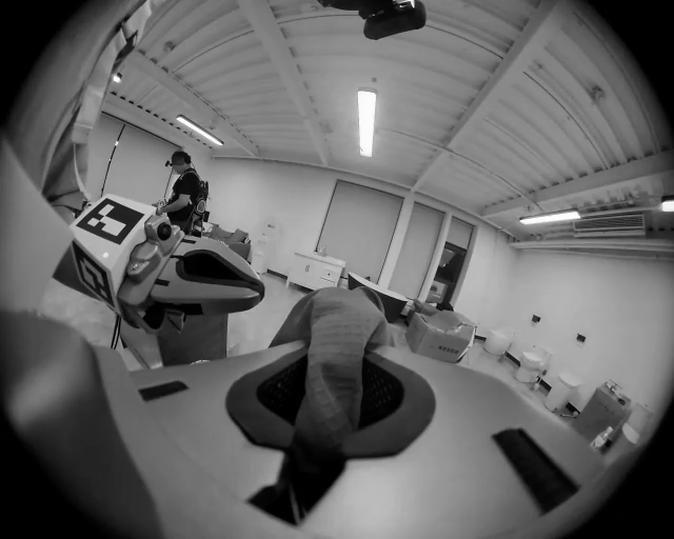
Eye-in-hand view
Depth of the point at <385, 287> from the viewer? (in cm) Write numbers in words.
Three hundred thirty-nine centimetres

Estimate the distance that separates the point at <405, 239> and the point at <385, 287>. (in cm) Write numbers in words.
One hundred sixteen centimetres

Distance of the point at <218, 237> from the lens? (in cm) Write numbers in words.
Three hundred sixty-seven centimetres

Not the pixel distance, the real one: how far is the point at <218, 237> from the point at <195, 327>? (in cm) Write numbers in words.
Four hundred five centimetres

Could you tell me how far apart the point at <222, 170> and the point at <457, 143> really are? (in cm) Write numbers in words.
Five hundred sixty-one centimetres

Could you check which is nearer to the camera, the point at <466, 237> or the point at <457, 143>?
The point at <457, 143>

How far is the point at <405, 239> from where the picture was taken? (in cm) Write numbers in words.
Three hundred thirty-one centimetres

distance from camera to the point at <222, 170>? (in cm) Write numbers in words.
Three hundred seventy-nine centimetres

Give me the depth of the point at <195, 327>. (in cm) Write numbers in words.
Sixty-one centimetres

